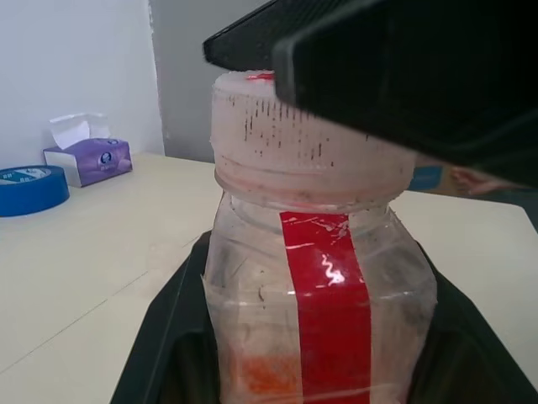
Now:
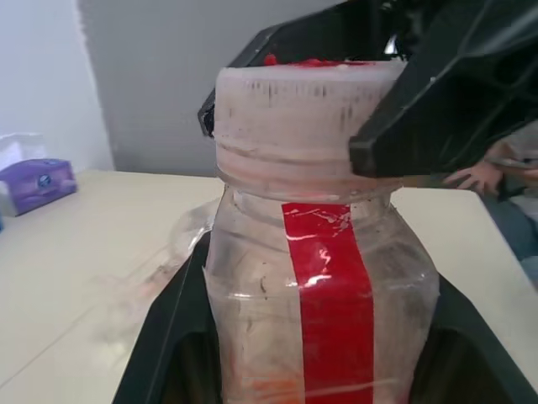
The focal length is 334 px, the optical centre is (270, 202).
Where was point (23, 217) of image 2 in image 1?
[85, 189]
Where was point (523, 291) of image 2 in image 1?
out of view
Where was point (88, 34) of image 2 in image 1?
[156, 27]
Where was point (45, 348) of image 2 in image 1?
[105, 301]
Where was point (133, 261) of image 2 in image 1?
[181, 237]
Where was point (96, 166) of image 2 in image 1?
[149, 149]
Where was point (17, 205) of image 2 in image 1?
[81, 178]
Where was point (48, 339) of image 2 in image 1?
[107, 294]
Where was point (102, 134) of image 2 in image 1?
[157, 120]
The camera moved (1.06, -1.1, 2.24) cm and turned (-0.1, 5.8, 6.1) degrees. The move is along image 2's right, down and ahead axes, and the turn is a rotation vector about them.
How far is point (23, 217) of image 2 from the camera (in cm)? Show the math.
In image 1: (85, 189)
Lens distortion: too large to triangulate
Depth ≈ 53.3 cm
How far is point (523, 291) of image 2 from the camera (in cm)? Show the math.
In image 1: out of view, so can't triangulate
Depth ≈ 30.1 cm
